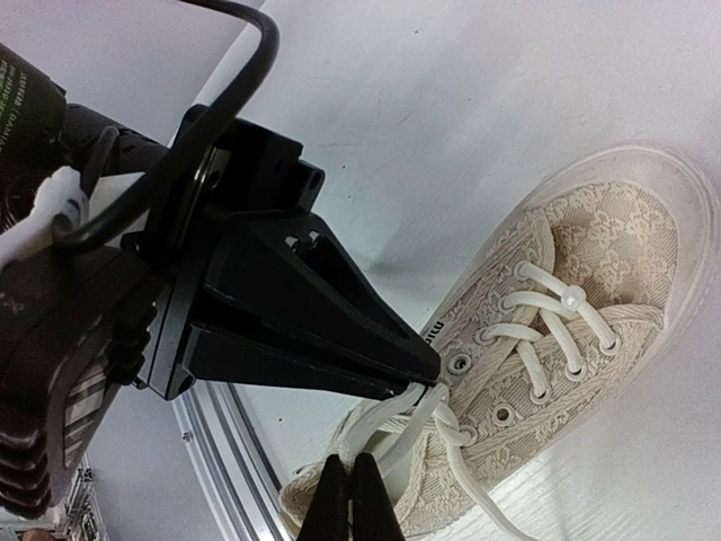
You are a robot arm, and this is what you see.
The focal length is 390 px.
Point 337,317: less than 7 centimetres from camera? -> no
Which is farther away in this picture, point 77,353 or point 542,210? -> point 542,210
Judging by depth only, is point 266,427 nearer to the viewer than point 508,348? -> no
